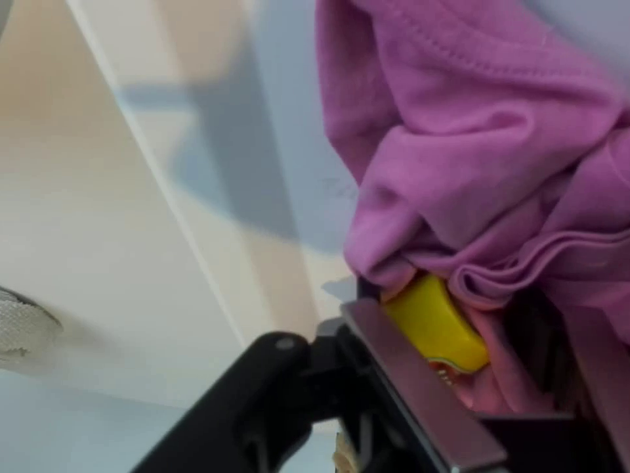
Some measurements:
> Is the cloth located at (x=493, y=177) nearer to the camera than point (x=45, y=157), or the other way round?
The cloth located at (x=493, y=177), I think.
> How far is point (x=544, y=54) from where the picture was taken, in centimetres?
I'd say 10.3 centimetres.
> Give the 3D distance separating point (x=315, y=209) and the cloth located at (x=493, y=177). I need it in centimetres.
They're about 8.0 centimetres apart.
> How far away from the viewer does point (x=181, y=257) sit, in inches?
17.8 inches or so.
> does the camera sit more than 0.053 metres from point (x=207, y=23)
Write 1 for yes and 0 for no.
1
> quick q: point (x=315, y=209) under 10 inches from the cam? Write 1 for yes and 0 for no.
1
